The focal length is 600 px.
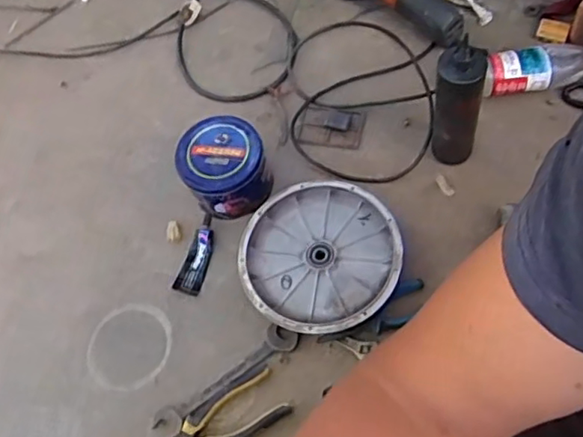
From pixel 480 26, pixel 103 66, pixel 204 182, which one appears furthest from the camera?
pixel 103 66

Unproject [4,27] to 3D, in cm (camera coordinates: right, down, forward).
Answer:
(-51.3, -34.3, 109.4)

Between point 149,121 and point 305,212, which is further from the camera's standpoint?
point 149,121

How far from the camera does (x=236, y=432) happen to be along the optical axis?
72.5 cm

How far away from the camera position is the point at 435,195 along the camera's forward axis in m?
0.83

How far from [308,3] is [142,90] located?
318mm

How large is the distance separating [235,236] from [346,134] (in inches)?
8.84

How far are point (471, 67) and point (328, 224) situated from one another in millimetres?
273

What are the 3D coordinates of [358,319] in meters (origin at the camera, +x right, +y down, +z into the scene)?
(0.083, 0.124, 0.729)

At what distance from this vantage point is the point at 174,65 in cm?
102.6

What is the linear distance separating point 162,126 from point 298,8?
1.019 ft

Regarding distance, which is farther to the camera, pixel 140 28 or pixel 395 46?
pixel 140 28

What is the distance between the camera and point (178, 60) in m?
1.02

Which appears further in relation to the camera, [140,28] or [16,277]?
[140,28]

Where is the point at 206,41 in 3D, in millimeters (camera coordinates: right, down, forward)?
(-145, -304, 1032)

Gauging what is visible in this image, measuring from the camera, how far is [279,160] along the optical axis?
0.91m

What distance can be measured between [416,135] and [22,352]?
2.061ft

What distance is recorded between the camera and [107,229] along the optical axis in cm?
91.4

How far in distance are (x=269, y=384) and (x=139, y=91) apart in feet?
1.80

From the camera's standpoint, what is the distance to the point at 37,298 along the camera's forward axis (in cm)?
86.4

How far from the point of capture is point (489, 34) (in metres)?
0.91

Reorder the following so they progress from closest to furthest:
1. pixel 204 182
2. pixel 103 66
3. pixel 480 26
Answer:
pixel 204 182 → pixel 480 26 → pixel 103 66

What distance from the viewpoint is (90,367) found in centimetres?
80.6
